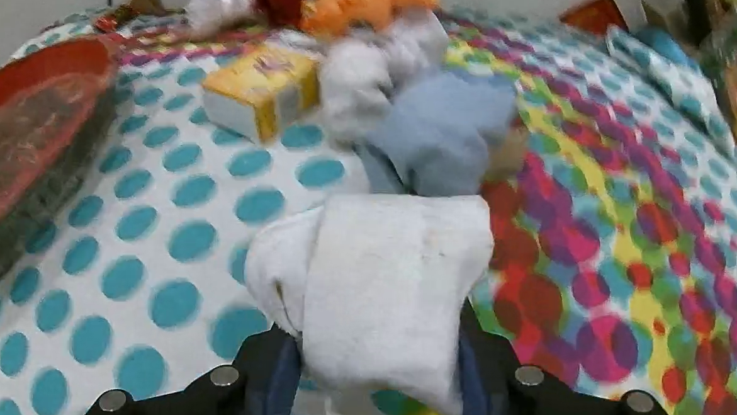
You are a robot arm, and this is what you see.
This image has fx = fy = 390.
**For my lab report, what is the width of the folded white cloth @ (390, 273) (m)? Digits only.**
0.063

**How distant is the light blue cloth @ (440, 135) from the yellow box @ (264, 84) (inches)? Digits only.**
4.5

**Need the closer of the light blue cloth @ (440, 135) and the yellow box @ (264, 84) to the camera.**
light blue cloth

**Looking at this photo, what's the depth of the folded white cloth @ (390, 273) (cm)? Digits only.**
10.1

